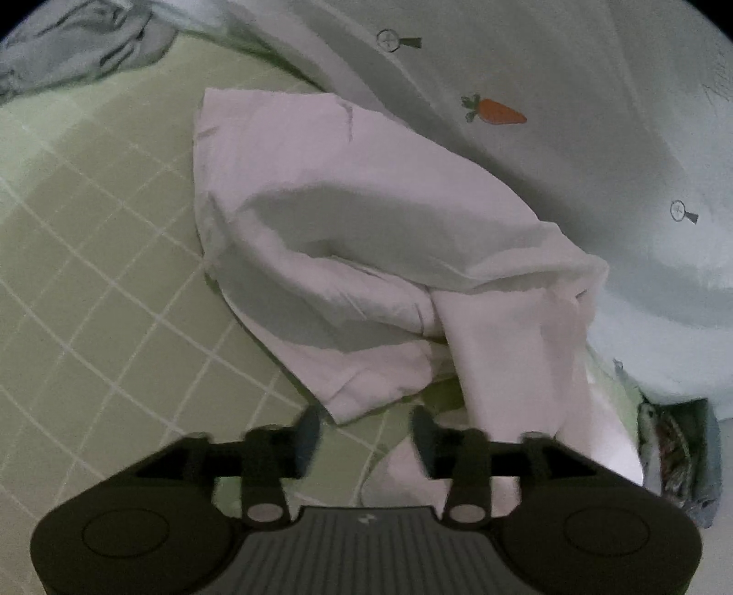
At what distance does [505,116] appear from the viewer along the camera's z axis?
0.957 feet

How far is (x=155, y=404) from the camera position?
12.5 cm

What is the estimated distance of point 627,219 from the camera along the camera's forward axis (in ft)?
1.067

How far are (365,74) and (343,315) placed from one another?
28.5 centimetres

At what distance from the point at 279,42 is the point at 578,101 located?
0.317 meters

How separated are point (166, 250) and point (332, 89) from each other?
24.3cm

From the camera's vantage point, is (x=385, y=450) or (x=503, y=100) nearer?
(x=385, y=450)

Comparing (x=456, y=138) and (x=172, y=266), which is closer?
(x=172, y=266)

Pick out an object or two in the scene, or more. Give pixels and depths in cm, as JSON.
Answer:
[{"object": "green checked bedsheet", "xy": [91, 256], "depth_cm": 12.5}]

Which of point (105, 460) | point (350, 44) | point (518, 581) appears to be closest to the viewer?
point (518, 581)

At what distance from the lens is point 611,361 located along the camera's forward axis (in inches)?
17.07

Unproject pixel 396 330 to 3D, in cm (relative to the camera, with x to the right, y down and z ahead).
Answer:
(1.7, 0.1, 20.5)

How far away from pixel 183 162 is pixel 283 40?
0.219 metres

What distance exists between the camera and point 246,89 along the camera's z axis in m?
0.212

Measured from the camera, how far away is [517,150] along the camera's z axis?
0.318m

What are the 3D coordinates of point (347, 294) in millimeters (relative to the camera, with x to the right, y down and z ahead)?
(-11, -18, 182)

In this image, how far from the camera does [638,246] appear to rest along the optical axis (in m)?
0.346

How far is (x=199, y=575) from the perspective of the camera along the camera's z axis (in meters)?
0.039
